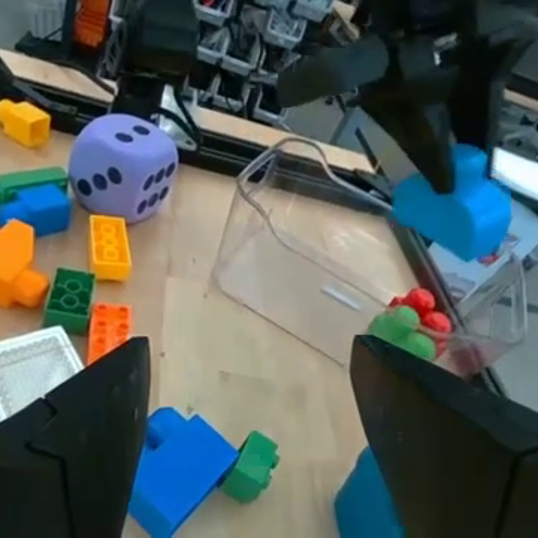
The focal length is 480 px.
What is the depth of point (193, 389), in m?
0.364
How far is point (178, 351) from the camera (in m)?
0.385
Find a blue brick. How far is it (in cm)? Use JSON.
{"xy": [39, 206], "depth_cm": 41.5}
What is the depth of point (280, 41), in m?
2.003
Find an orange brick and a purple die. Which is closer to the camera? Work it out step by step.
Orange brick: at (2, 281), depth ≈ 34.9 cm
Purple die: at (121, 165), depth ≈ 43.5 cm
Comparison: 34.9 < 43.5
Closer: orange brick
